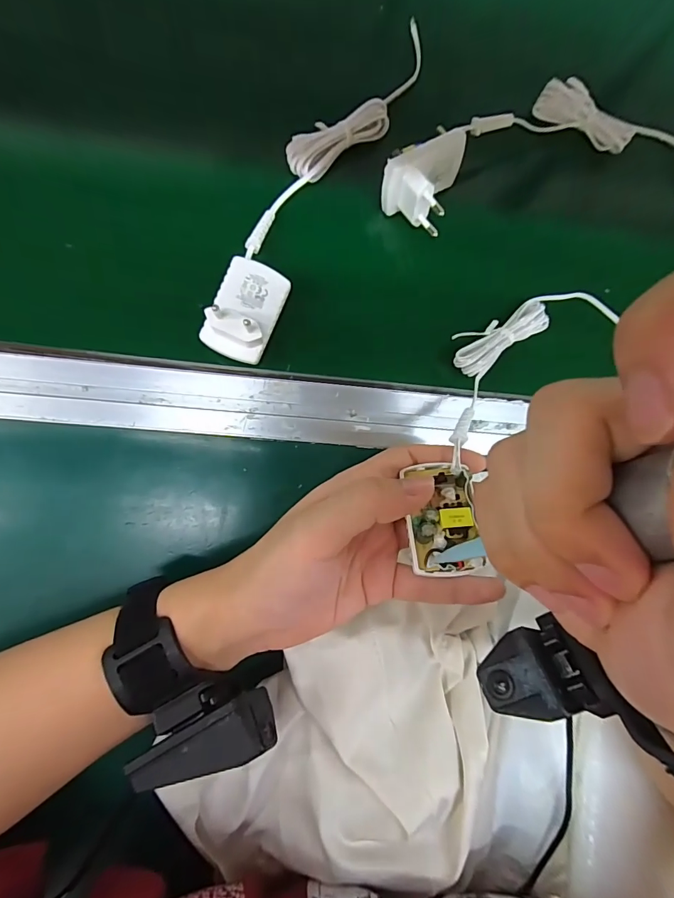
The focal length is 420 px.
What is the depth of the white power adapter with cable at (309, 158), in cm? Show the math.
Edges: (411, 19), (223, 355)
True size ≈ 24.7 cm
Apparent size = √((411 - 223)² + (355 - 19)²) = 385 px
Distance = focal length × true size / apparent size = 420 × 24.7 / 385 = 26.9 cm
